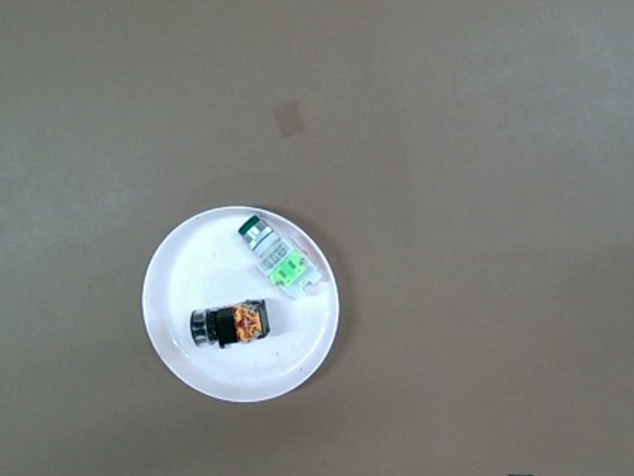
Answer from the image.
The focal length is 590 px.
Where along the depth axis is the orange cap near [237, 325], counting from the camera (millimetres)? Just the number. 538
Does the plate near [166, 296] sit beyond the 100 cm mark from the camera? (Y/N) N
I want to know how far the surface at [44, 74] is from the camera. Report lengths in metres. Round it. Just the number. 0.58
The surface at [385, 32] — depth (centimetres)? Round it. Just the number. 53
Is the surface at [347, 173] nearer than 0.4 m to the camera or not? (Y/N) N
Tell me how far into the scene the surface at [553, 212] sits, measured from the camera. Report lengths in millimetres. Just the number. 517
